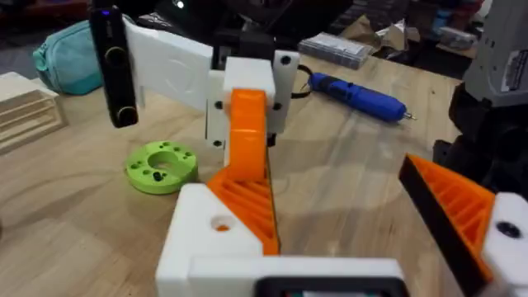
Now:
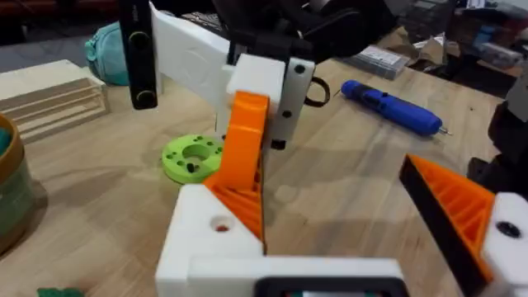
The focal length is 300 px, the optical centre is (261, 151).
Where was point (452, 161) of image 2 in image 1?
[419, 145]
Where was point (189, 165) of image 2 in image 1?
[155, 174]
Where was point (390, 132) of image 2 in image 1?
[358, 121]
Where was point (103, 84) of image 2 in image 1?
[56, 95]
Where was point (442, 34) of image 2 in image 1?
[402, 20]
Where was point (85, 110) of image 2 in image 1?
[39, 125]
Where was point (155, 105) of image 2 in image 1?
moved
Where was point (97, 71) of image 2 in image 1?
[50, 82]
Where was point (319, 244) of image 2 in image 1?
[296, 241]
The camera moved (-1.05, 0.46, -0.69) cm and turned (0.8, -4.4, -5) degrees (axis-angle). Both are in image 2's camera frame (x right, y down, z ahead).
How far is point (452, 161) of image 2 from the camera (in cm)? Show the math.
Match in image 1: (419, 145)
Lens distortion: small
Corrected for the turn = (419, 145) rotated by (-0.8, 4.4, 5) degrees = (449, 164)
Disparity in x = 449 - 452 = -3 px, too small to triangulate
Depth: about 52.0 cm
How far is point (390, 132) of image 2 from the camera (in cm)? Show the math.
Match in image 1: (358, 121)
Lens distortion: small
Corrected for the turn = (358, 121) rotated by (-0.8, 4.4, 5) degrees = (386, 134)
Disparity in x = 386 - 390 = -4 px, too small to triangulate
Depth: about 56.9 cm
